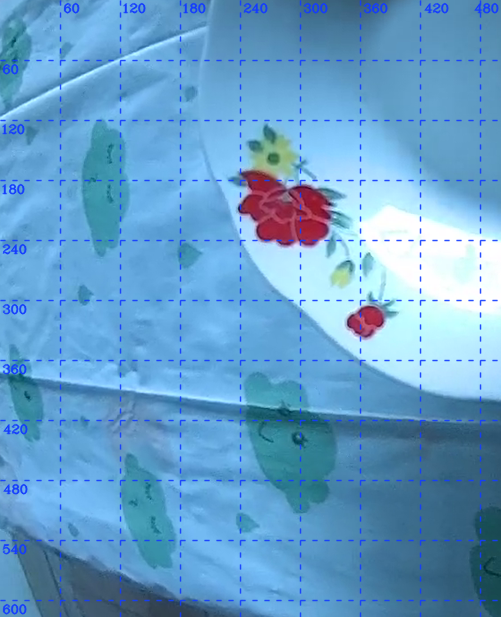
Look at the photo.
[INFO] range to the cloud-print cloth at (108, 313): 300 mm
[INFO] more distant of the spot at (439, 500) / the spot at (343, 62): the spot at (439, 500)
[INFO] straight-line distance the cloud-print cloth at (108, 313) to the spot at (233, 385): 91 mm
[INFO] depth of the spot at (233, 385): 255 mm
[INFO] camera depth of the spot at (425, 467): 207 mm
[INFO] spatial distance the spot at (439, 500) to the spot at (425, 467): 15 mm
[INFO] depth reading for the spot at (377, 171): 141 mm
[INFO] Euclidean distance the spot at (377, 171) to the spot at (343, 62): 35 mm
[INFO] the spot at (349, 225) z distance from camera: 138 mm
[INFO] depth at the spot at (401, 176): 139 mm
